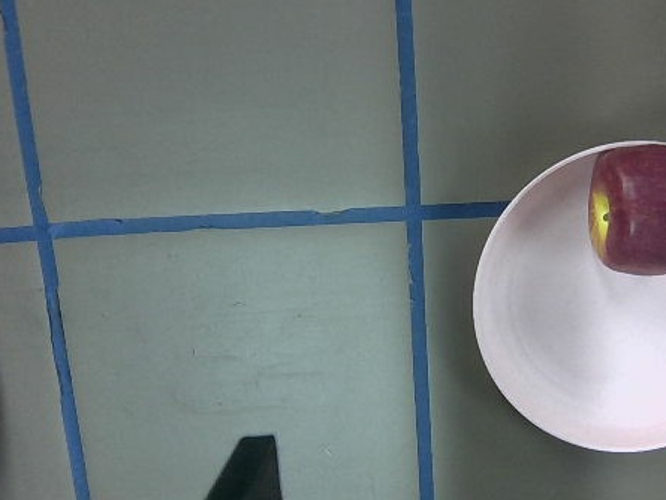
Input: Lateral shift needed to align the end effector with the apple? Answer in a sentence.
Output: Measured sideways from the fingers, the position of the apple is 4 inches right.
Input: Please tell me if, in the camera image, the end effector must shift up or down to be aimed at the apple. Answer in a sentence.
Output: In image space, the end effector points at the apple after moving up.
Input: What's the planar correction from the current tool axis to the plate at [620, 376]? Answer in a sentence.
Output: The alignment correction needed for the plate at [620, 376] in the gripper's own frame is 4 inches right and 3 inches down.
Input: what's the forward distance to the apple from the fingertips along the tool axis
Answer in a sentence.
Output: To be level with the apple, the gripper must still advance 9 inches.
